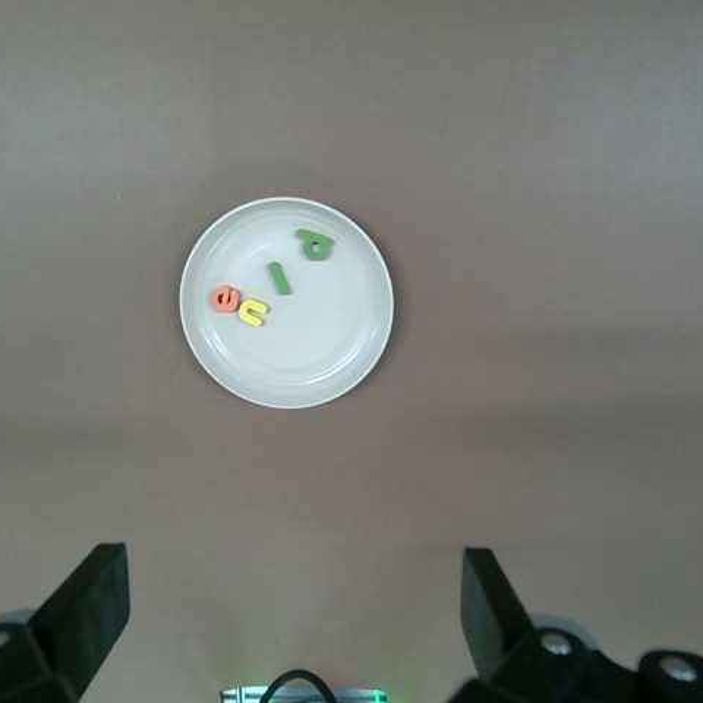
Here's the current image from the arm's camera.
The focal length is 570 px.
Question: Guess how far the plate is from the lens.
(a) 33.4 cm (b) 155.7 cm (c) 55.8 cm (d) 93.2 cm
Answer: c

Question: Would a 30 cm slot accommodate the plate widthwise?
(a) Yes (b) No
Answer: a

